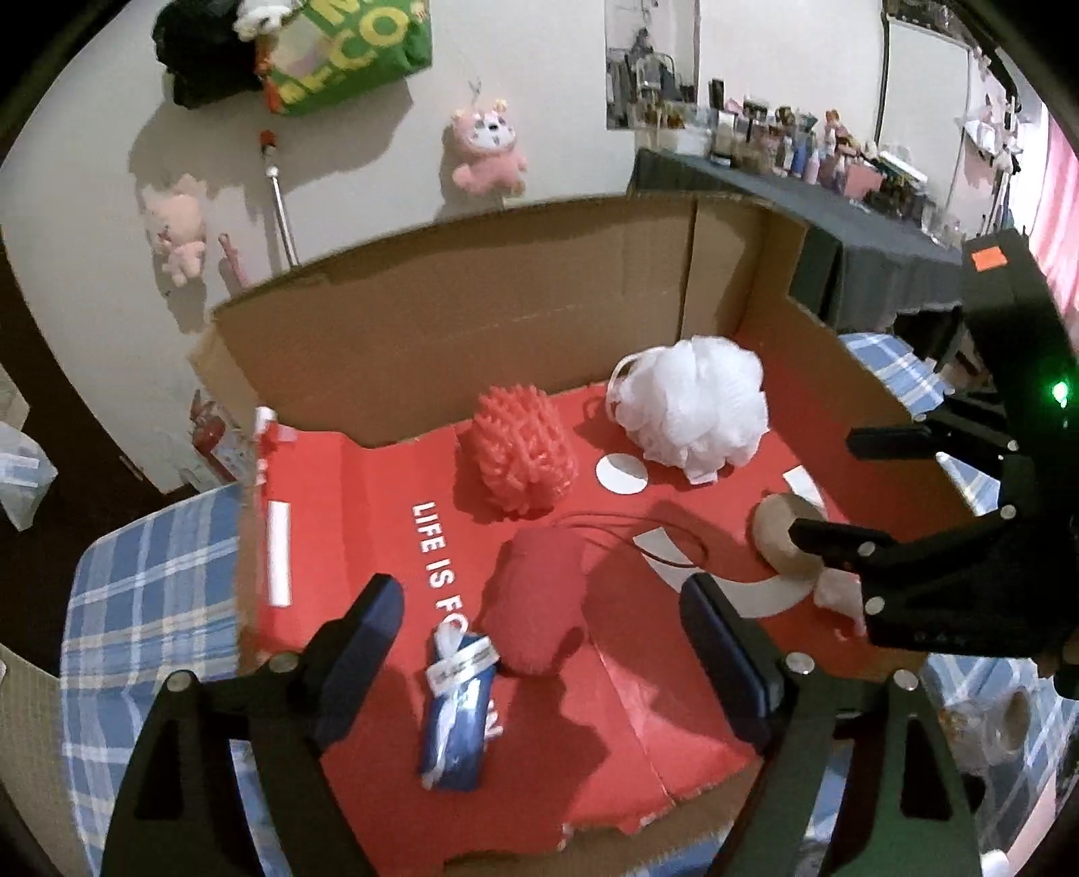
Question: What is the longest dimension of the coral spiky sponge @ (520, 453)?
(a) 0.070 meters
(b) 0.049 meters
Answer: a

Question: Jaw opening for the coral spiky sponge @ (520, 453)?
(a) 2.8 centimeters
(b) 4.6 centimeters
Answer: b

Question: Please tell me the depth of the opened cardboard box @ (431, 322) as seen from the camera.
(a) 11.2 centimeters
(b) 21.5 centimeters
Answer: b

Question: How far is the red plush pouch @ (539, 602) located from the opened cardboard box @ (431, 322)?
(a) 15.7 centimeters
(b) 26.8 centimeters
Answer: a

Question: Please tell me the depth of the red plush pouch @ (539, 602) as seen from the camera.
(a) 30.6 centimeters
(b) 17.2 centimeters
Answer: b

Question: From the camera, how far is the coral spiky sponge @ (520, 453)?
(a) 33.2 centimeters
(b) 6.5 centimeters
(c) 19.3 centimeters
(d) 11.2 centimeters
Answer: c

